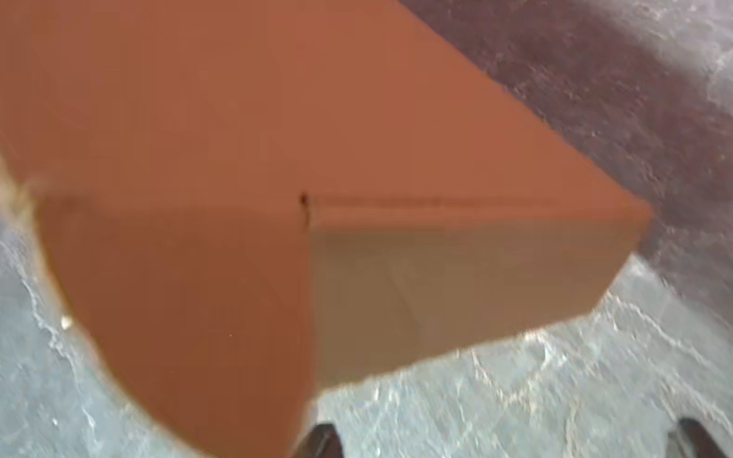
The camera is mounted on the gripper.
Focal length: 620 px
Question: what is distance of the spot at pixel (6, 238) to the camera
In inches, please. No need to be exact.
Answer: 19 inches.

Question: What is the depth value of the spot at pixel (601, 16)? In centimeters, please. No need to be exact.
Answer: 33 centimeters.

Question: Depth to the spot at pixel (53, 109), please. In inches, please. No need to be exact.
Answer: 4 inches.

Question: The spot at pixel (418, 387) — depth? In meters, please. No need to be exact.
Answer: 0.29 meters.

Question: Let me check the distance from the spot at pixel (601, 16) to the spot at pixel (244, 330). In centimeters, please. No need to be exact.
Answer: 31 centimeters.

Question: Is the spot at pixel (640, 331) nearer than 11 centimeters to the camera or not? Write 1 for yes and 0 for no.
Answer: 0

